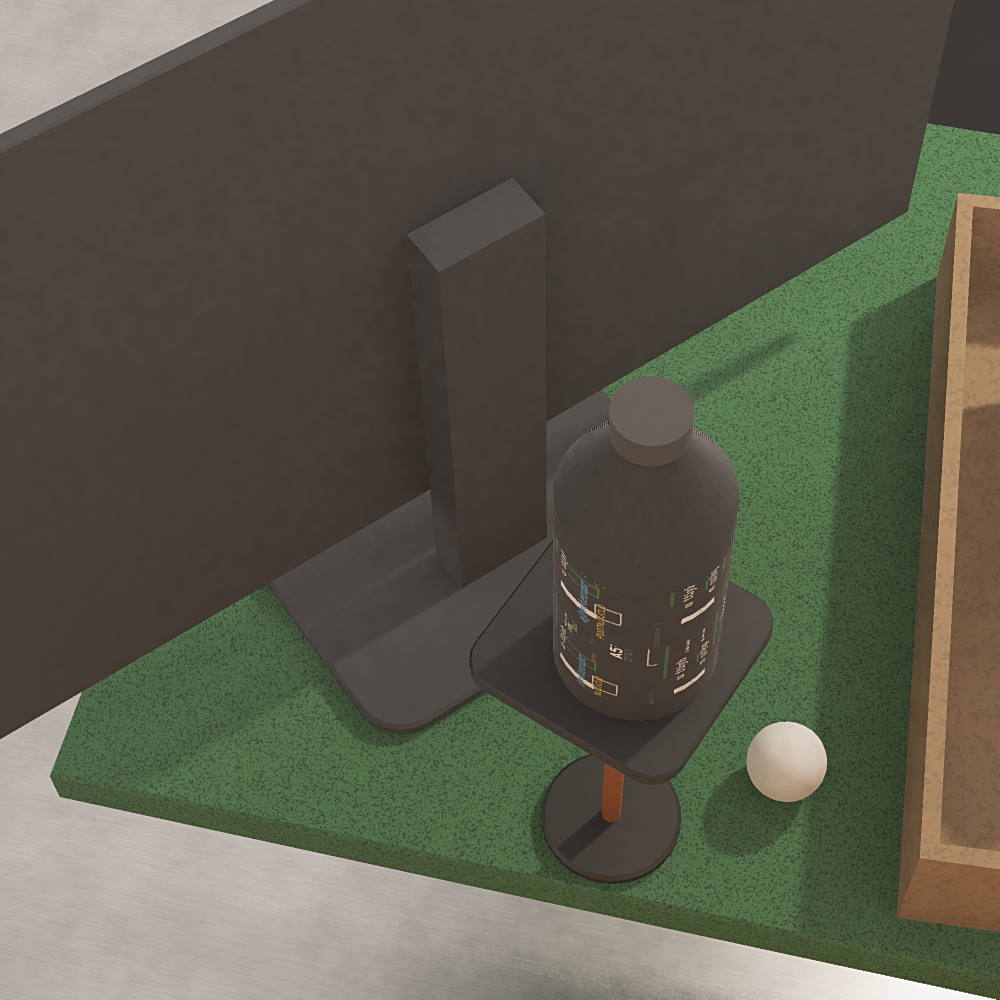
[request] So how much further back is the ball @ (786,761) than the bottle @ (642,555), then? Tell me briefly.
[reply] 0.263 m farther.
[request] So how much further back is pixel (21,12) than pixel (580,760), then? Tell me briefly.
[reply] 1.416 m farther.
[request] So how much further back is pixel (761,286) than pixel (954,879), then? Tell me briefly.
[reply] 0.152 m farther.
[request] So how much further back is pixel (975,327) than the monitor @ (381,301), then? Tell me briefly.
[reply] 0.282 m farther.
